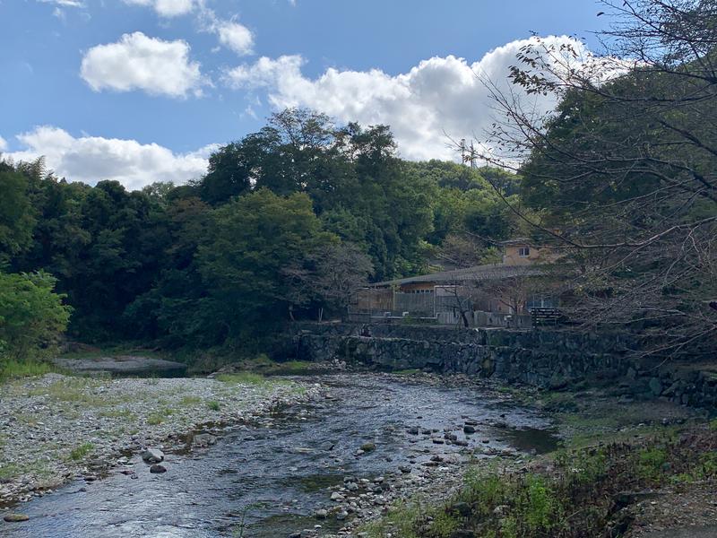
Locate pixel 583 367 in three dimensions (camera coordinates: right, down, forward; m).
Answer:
(7.81, 3.42, 21.77)

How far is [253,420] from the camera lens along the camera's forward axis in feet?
55.2

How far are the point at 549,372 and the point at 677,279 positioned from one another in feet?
55.8

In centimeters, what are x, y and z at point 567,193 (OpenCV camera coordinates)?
(314, -114, 940)

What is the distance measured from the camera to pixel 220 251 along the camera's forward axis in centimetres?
3759

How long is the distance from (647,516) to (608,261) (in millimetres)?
2733

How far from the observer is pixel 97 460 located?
11.9 m

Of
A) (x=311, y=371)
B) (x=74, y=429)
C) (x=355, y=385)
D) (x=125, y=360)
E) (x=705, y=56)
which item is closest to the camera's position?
(x=705, y=56)

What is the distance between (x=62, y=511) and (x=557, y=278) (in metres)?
14.0

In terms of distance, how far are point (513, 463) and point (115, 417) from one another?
999 cm

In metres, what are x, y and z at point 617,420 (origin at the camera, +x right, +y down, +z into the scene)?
(6.27, 3.68, 15.16)

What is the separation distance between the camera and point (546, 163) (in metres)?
7.50

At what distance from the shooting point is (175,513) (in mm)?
9336

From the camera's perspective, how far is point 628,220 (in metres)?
7.64

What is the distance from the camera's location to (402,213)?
49.0 metres

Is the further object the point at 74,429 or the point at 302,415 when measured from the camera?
the point at 302,415

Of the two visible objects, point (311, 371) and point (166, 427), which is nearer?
point (166, 427)

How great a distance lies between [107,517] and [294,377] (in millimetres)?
18836

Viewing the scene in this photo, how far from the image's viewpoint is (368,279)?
4447 centimetres

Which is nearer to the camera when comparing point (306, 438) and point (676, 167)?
point (676, 167)

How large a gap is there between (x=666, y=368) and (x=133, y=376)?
22.6m

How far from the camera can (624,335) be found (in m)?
20.0

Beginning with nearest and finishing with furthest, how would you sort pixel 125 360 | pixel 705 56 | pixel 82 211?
1. pixel 705 56
2. pixel 125 360
3. pixel 82 211
